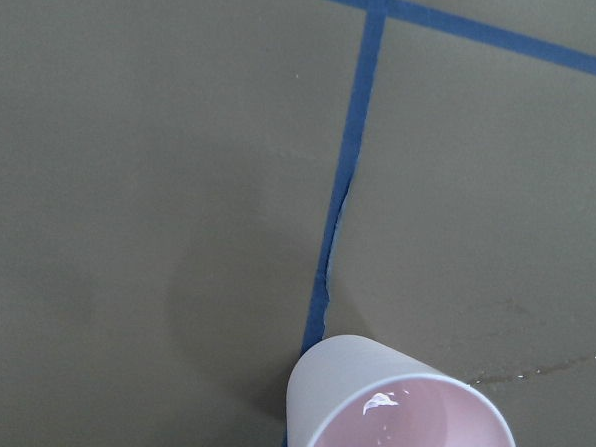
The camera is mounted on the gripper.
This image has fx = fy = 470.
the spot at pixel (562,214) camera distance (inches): 9.7
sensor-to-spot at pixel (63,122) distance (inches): 8.1
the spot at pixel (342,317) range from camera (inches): 9.1
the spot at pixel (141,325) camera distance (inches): 8.5
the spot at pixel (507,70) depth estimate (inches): 9.4
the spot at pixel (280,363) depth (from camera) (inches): 8.9
